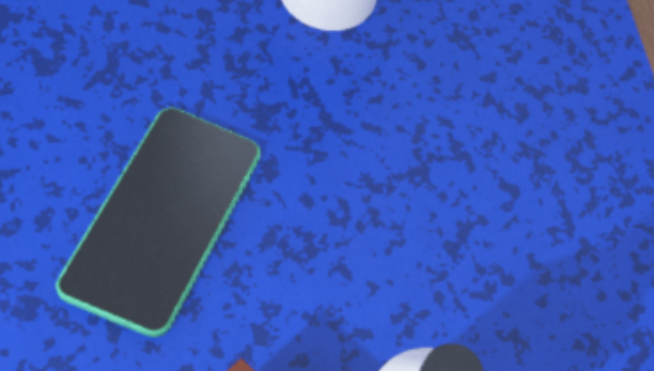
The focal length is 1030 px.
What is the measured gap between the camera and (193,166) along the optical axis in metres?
0.717

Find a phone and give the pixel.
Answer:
(159, 223)

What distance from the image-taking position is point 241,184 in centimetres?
71.5

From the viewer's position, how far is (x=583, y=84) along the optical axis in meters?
0.805

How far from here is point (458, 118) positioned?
77.4cm

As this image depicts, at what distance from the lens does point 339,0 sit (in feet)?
2.521
